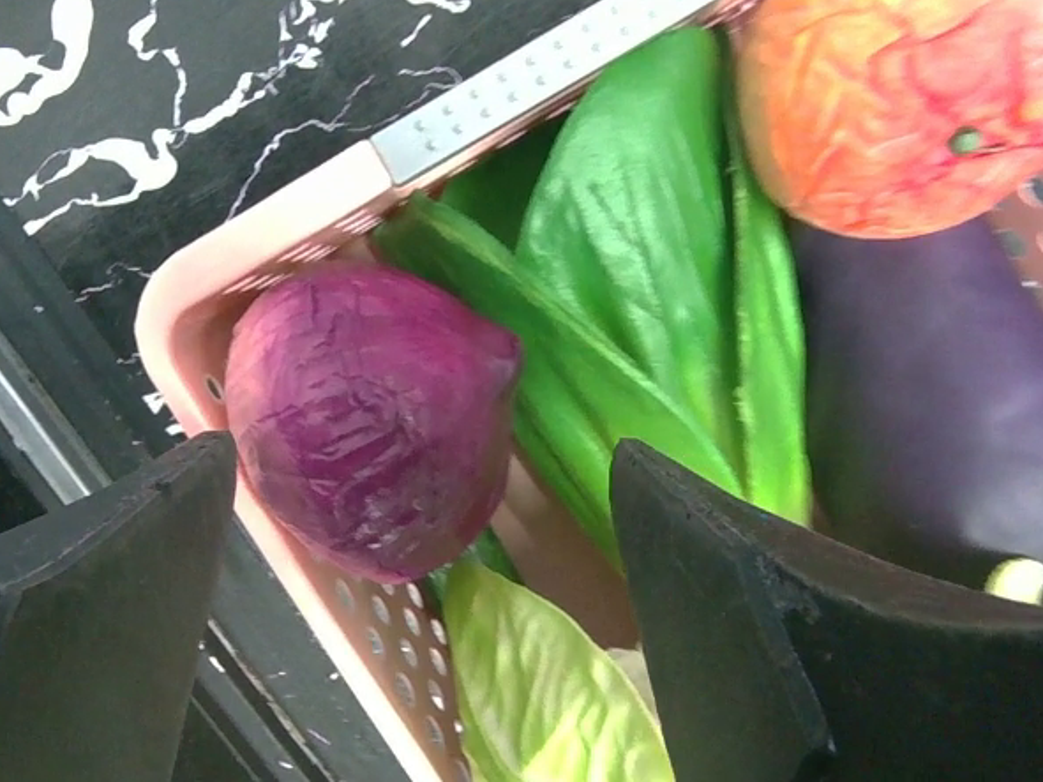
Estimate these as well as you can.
Operator: Planning a pinch grasp on the purple cabbage near (373, 375): how wide is it?
Robot: about 60 mm
Operator: Which one is less deep in the scene, the dark eggplant or the broad green leaf near (560, 724)?
Robot: the broad green leaf
